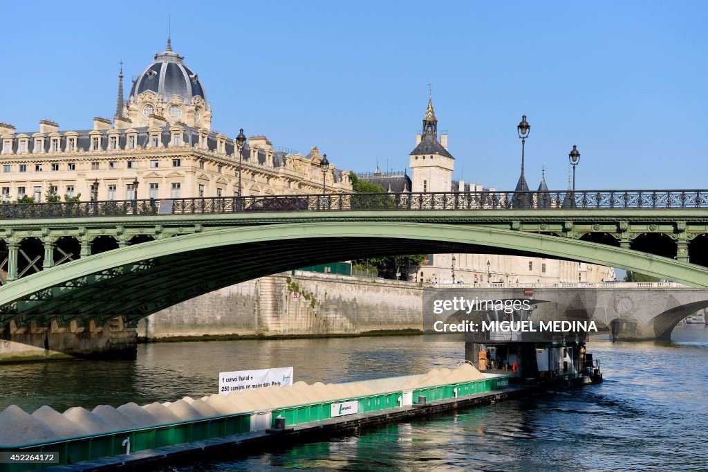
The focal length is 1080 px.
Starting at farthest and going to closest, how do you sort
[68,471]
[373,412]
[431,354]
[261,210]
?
[431,354] → [261,210] → [373,412] → [68,471]

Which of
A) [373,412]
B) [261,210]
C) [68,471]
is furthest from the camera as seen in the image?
[261,210]

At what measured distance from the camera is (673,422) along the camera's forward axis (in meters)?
37.0

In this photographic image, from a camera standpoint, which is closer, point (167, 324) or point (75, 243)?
point (75, 243)

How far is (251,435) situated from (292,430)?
56.7 inches

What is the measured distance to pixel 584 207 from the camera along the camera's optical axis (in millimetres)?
33812

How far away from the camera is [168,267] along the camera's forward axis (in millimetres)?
44531

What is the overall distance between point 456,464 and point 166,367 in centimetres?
2789

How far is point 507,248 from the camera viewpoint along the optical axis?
35.1 m

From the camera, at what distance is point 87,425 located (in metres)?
24.0

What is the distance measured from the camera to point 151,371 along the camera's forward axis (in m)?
50.8

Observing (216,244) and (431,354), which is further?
(431,354)

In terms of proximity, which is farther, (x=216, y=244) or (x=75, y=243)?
(x=75, y=243)

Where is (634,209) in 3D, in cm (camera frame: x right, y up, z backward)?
(850, 81, -3281)

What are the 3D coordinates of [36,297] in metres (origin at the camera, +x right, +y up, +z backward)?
(-13.15, -2.56, -44.81)

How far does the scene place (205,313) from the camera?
78312 millimetres

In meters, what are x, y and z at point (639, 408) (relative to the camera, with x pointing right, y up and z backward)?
(10.82, -6.55, -41.09)

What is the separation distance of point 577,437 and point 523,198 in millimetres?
7829

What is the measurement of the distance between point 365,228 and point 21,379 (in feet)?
55.8

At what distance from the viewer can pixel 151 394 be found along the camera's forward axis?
4116 centimetres

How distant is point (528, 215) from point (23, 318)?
25019mm

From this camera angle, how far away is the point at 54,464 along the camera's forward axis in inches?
894

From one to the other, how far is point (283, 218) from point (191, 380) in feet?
36.3
